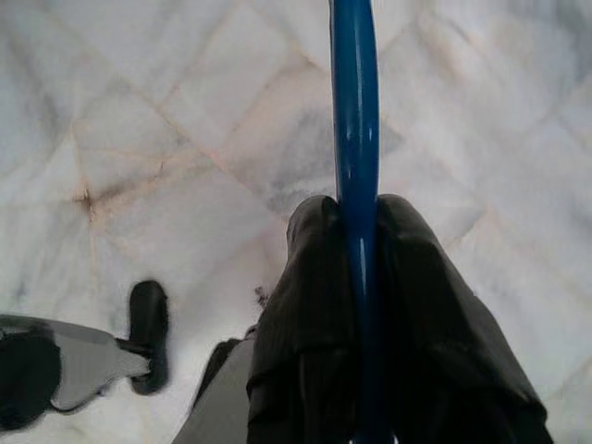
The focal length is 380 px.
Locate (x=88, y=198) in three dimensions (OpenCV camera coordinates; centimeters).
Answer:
(-38.1, -3.4, 68.0)

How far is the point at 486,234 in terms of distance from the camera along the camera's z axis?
0.63 meters

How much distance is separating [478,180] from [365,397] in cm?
64.4

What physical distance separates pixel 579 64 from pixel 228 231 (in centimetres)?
65.6

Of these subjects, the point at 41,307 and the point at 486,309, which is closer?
the point at 486,309

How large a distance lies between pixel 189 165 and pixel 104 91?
0.21m

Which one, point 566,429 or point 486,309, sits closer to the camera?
point 486,309

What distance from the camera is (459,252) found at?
0.64 metres

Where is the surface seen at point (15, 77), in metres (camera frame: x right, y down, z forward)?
(-0.528, -0.262, 0.697)

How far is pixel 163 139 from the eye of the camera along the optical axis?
2.203 ft

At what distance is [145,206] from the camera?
26.46 inches

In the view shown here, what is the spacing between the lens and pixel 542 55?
24.51 inches

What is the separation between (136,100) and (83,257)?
0.30 meters

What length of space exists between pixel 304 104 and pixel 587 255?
1.769 ft

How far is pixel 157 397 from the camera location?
66.7 centimetres

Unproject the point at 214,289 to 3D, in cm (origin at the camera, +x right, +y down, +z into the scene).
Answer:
(-14.6, 13.0, 66.1)

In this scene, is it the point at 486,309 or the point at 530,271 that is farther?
the point at 530,271

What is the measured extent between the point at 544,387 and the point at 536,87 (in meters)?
0.50

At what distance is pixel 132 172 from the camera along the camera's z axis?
675mm

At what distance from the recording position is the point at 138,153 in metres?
0.68

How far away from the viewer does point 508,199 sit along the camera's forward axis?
62.7 centimetres
